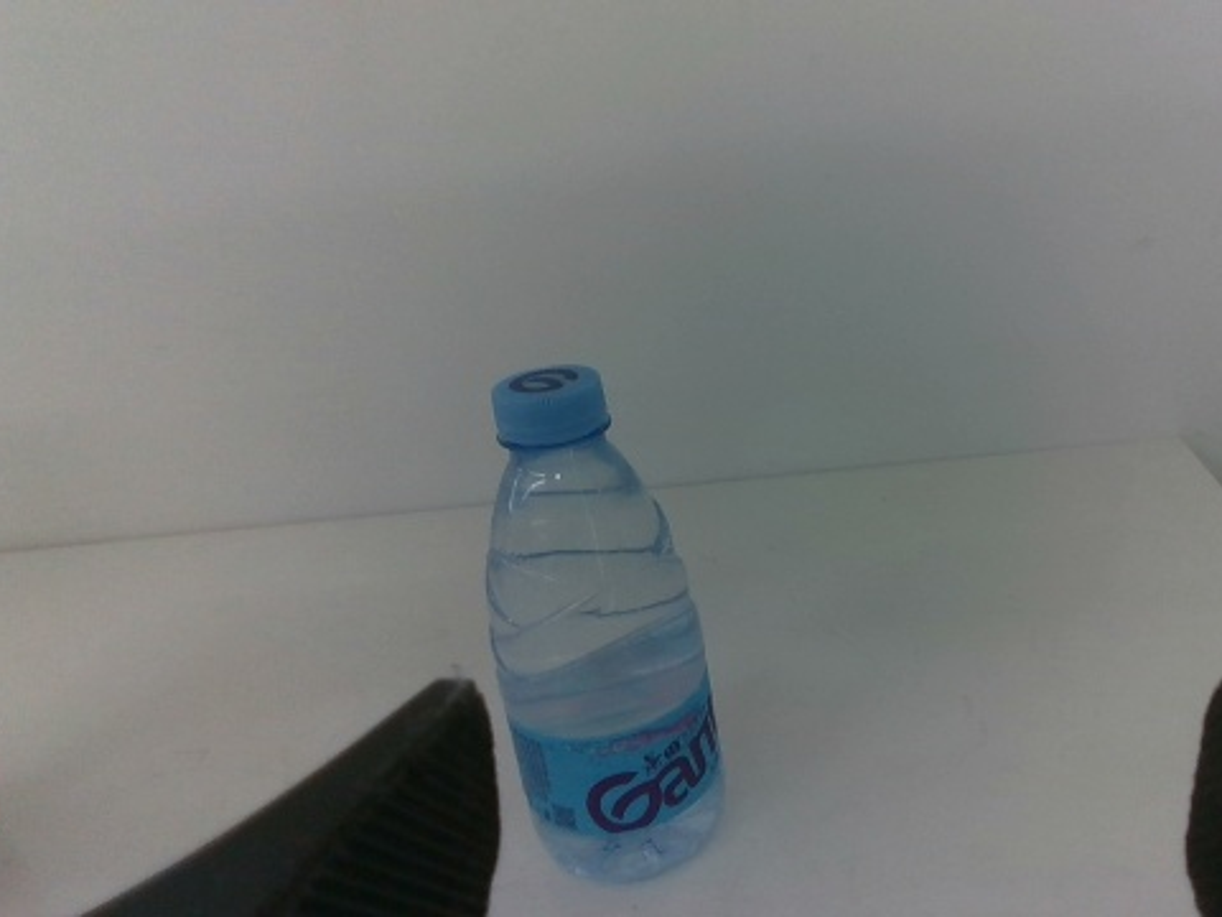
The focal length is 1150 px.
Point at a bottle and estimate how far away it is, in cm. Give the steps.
Position in the image: (594, 620)
Edges: (491, 643), (691, 603)
Apparent span = sqrt((691 - 491)^2 + (643 - 603)^2) = 204 px
Real span: about 6.2 cm
Distance from the camera = focal length * real span / apparent span = 1150 * 6.2 / 204 = 35.0 cm
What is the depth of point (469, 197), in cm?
60.1
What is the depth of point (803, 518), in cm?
61.4
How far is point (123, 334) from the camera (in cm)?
63.0
